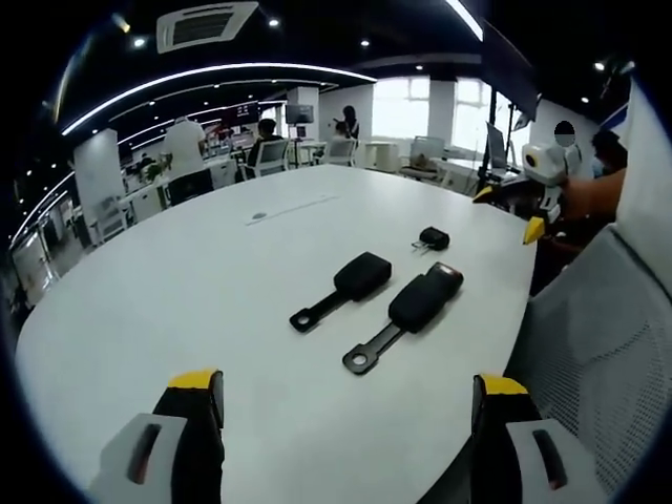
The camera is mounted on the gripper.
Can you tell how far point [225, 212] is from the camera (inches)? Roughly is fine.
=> 22 in from the camera.
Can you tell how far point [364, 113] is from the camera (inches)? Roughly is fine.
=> 173 in from the camera.
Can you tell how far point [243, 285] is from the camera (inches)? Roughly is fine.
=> 12 in from the camera.
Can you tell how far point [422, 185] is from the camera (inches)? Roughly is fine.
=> 32 in from the camera.
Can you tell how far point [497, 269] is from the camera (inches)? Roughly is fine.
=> 14 in from the camera.
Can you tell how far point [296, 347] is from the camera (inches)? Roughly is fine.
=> 9 in from the camera.
